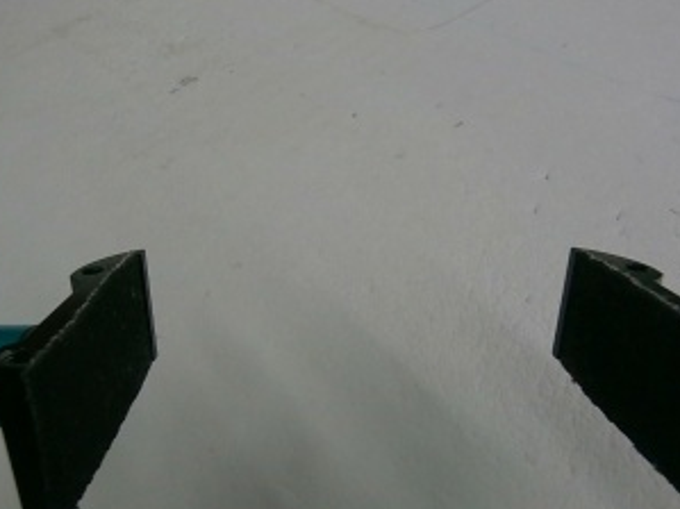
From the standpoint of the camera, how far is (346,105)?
0.221m

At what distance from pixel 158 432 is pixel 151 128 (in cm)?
13.5

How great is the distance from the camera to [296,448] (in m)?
0.129

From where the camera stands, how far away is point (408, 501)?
0.122 m

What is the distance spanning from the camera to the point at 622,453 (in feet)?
0.430

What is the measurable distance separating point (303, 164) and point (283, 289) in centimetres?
6.0

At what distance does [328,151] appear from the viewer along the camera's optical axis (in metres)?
0.202

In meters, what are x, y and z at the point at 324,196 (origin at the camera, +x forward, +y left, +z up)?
(0.186, 0.006, 0.022)

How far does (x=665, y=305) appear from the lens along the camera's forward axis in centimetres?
7.7

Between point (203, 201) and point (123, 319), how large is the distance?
103 mm

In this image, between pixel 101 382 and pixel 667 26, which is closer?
pixel 101 382

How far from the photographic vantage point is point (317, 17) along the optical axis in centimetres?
27.0

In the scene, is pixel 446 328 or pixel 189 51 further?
pixel 189 51

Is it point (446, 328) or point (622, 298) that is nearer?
point (622, 298)

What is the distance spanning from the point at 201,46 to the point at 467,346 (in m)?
0.202

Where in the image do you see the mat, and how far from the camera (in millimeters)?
(333, 155), 200 millimeters

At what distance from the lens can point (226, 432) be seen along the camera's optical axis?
0.430ft

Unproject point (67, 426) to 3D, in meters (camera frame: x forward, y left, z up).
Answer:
(0.065, 0.038, -0.024)
